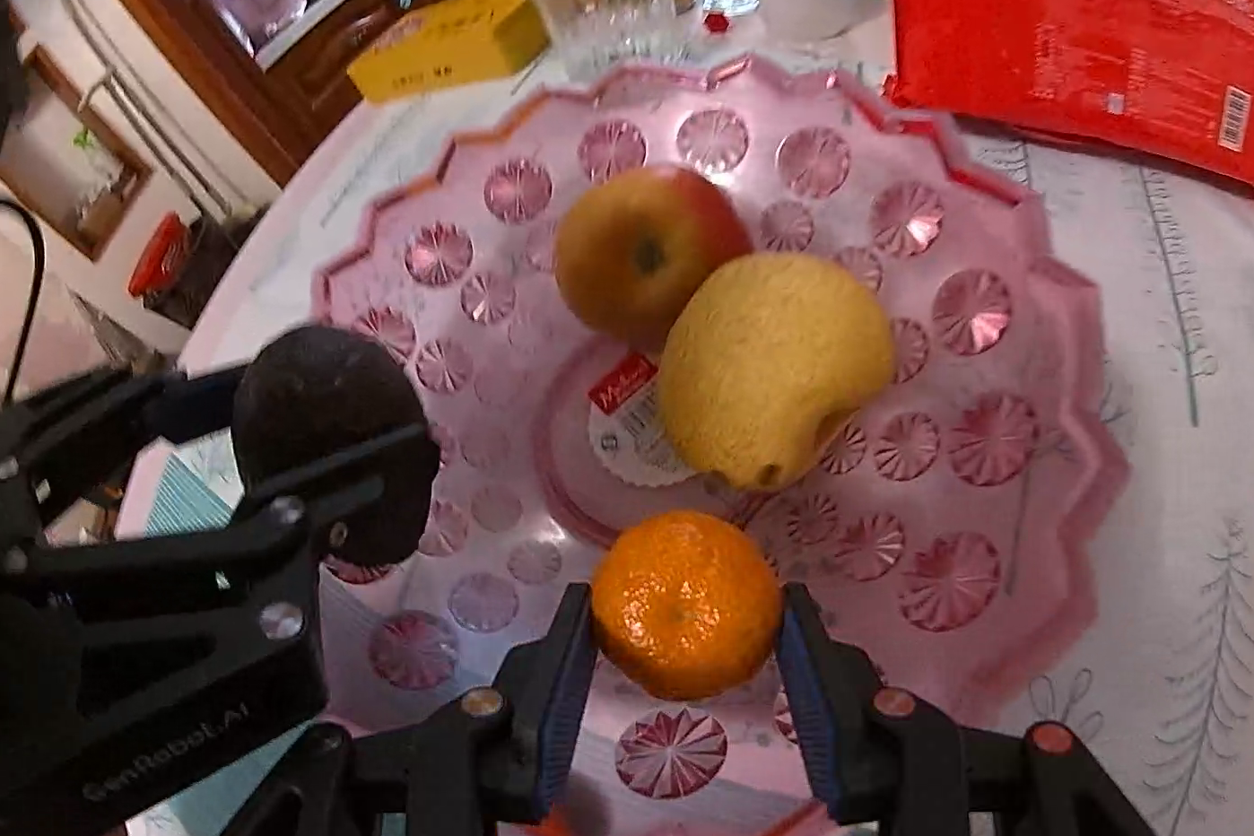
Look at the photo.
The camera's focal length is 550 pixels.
[request] Is pulling the orange at pixel (686, 605) to the right in the photo a way to move it away from the avocado?
[reply] yes
[request] Compared with the orange at pixel (686, 605), which side edge of the frame is the avocado farther from, right or left?
[reply] right
[request] If you cropped rows off the top of the photo one at a time, which of the orange at pixel (686, 605) or the avocado would disappear first?
[reply] the avocado
